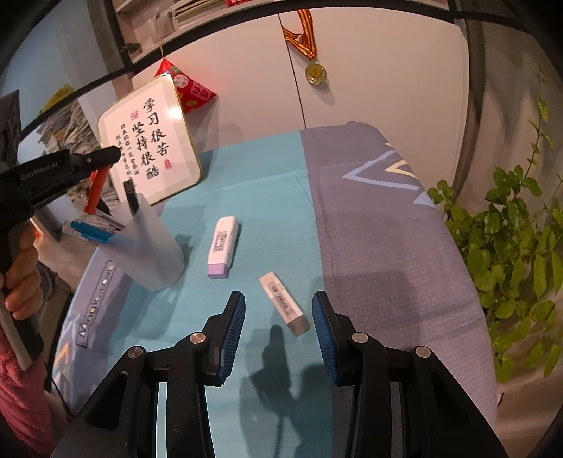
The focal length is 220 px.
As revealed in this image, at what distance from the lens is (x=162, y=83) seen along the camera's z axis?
28.2 centimetres

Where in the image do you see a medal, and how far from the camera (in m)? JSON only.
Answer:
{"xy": [316, 73], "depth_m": 0.426}

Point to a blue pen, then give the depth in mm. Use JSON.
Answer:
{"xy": [93, 233], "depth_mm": 142}

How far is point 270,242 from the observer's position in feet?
0.78

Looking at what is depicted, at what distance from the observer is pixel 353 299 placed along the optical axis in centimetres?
17.2

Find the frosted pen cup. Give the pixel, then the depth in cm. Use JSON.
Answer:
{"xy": [151, 254], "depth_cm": 19.5}

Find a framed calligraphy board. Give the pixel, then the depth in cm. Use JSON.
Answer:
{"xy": [150, 141], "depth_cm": 32.0}

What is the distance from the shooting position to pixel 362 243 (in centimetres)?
20.7

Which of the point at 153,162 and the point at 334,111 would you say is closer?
the point at 153,162

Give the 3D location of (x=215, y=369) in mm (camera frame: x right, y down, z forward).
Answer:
(-23, 45, 64)

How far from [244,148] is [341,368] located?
439 mm

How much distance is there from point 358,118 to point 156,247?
592mm

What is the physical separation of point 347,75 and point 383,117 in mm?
159

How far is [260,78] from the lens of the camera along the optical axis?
0.47 m

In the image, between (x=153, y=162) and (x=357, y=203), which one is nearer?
(x=357, y=203)

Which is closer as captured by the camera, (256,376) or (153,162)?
(256,376)

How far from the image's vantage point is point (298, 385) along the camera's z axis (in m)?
0.14

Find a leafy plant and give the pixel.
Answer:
(510, 254)

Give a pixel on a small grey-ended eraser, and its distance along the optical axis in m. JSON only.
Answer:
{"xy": [284, 303], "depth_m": 0.175}

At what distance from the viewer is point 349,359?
6.8cm

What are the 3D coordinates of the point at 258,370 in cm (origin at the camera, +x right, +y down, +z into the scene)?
(-1.7, 10.2, 15.0)

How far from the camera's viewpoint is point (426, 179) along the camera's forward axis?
2.012 feet

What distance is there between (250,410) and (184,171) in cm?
37.0
